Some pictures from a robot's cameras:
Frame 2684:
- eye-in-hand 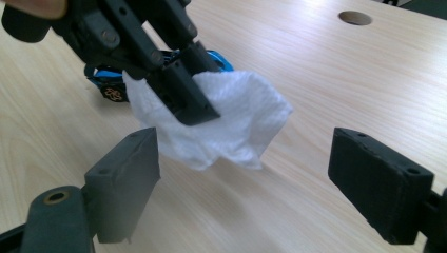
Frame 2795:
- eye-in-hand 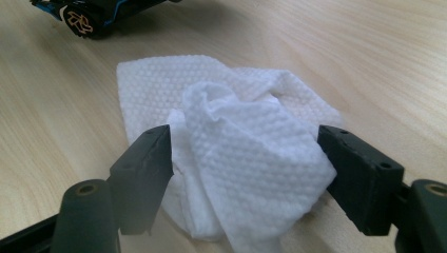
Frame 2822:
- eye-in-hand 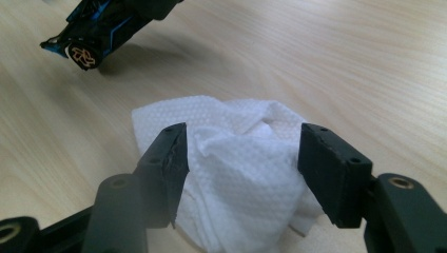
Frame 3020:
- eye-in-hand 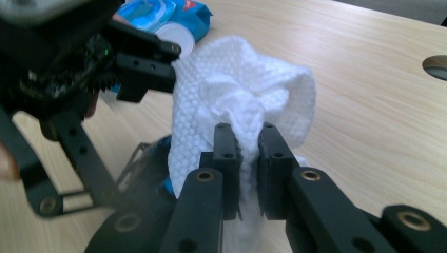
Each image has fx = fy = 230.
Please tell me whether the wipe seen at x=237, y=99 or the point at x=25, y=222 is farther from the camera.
The point at x=25, y=222
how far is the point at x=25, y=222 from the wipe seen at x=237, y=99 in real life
0.294 m
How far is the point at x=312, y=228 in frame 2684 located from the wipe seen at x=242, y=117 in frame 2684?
0.094 m
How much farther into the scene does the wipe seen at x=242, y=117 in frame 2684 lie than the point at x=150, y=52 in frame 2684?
0.024 m
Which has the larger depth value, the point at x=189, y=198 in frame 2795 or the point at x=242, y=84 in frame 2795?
The point at x=242, y=84 in frame 2795
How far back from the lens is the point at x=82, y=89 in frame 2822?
0.188 m
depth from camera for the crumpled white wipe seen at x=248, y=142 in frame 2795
0.082 m
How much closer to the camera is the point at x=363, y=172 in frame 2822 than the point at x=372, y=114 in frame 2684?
0.160 m
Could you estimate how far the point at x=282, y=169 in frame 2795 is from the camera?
0.077 m
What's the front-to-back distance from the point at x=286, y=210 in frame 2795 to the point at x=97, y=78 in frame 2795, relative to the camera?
0.073 m
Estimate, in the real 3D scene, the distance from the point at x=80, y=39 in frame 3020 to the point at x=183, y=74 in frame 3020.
0.054 m
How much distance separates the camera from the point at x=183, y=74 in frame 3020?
0.136 m
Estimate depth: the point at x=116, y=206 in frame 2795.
0.065 m
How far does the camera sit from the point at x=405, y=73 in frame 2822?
0.177 m
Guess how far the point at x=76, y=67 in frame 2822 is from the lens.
0.204 m
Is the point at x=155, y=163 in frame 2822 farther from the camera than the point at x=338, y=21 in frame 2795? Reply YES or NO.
NO
